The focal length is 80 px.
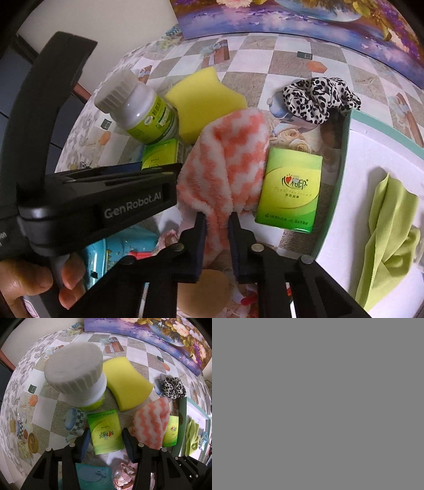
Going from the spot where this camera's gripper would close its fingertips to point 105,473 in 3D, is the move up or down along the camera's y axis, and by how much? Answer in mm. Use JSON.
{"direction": "down", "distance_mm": 64}

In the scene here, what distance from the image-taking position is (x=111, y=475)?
0.322 ft

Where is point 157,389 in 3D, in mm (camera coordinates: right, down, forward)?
(119, -45, 155)

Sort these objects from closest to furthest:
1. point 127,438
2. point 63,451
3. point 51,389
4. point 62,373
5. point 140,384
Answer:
point 62,373
point 63,451
point 127,438
point 140,384
point 51,389

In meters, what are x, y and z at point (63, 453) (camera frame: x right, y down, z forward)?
(-0.041, 0.043, 0.063)

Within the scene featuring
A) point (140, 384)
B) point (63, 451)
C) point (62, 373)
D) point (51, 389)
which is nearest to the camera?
point (62, 373)

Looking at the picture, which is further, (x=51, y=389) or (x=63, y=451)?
(x=51, y=389)

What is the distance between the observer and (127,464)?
0.125m

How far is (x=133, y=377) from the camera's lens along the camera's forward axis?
126 millimetres

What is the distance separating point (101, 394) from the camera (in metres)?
0.088

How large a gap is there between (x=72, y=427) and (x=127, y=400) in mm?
108

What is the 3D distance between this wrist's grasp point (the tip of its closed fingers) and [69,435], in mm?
67

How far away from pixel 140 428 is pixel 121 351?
194 mm

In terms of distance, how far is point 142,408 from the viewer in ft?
0.362

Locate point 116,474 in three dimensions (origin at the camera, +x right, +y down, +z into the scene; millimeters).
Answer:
(18, 114, 104)

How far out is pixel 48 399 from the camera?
0.145 meters

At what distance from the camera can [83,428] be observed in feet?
0.451

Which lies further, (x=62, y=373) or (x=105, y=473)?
(x=105, y=473)

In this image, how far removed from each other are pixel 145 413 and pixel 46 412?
7.25 inches

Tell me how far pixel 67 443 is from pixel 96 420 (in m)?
0.076

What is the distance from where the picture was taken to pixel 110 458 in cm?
12.8

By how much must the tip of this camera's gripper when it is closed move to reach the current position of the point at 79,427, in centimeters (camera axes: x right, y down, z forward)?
(-4.6, -0.2, 0.7)

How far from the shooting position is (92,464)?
12.4 cm

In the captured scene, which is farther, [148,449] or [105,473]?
[105,473]

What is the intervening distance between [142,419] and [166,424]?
2.04 inches

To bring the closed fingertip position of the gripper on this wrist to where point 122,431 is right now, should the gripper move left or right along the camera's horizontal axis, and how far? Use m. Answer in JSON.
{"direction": "right", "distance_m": 0.025}

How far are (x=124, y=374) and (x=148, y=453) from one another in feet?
0.394
